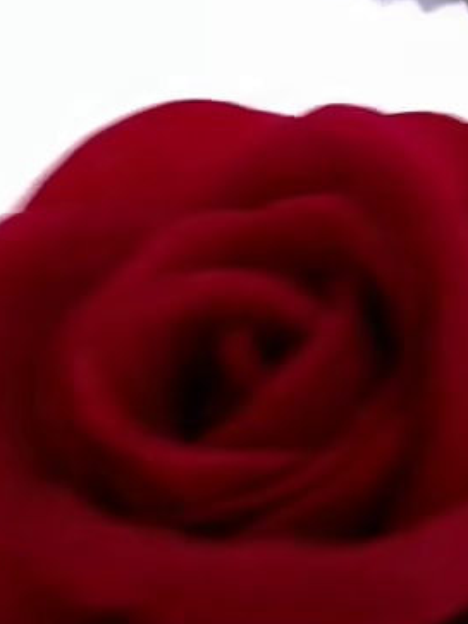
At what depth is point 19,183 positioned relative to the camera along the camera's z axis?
87 millimetres

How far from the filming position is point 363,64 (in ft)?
0.286

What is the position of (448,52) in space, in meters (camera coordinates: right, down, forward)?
(0.028, -0.035, 0.088)

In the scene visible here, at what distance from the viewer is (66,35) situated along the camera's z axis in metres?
0.083

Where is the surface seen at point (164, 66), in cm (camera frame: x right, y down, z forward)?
(-0.9, -3.1, 8.5)

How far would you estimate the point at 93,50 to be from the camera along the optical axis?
3.29 inches

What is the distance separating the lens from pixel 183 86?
86 millimetres

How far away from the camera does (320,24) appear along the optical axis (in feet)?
0.280

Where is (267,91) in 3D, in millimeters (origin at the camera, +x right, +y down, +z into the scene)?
(4, -29, 87)

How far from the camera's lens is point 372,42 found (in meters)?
0.086

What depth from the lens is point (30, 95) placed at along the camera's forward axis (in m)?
0.084

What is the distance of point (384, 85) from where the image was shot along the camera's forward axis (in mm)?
88
